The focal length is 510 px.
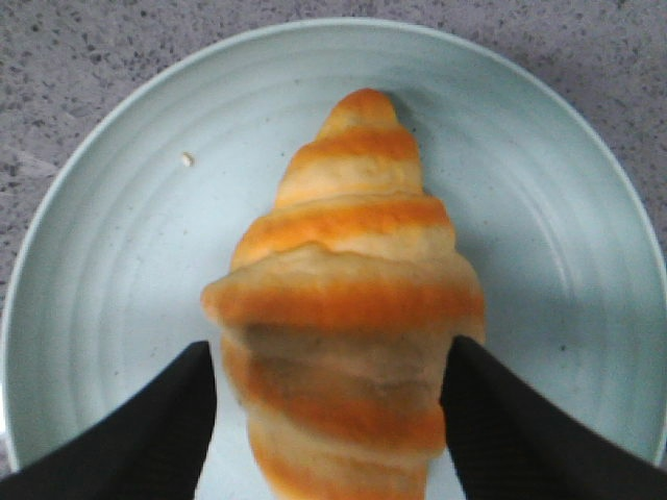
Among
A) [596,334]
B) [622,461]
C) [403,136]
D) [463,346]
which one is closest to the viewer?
[622,461]

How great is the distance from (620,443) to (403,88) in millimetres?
137

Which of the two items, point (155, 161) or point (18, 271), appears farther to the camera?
point (155, 161)

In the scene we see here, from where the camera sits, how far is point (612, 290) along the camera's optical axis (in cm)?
17.5

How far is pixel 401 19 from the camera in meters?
0.18

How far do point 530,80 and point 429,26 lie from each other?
4.5 cm

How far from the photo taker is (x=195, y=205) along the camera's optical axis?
0.17m

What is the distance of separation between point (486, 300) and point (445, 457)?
0.184 ft

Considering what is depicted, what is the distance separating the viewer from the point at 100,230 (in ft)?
0.52

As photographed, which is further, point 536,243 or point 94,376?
point 536,243

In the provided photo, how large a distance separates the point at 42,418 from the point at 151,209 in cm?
6.8

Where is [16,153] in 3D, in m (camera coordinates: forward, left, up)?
(0.169, 0.105, 0.028)

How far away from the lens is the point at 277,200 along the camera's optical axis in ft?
0.50

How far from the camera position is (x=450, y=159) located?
0.18 m

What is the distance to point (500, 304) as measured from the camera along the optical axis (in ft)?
0.60

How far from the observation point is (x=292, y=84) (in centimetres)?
17.1

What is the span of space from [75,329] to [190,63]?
3.46 inches

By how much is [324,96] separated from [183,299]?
83mm

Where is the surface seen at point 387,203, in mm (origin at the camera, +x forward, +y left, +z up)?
(142, -14, 10)

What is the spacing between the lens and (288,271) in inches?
5.18

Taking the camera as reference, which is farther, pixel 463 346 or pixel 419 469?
pixel 419 469

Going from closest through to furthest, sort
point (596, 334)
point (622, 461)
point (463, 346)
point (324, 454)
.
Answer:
point (622, 461) < point (463, 346) < point (324, 454) < point (596, 334)

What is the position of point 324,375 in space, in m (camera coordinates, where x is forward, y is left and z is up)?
(0.129, 0.003, -0.034)
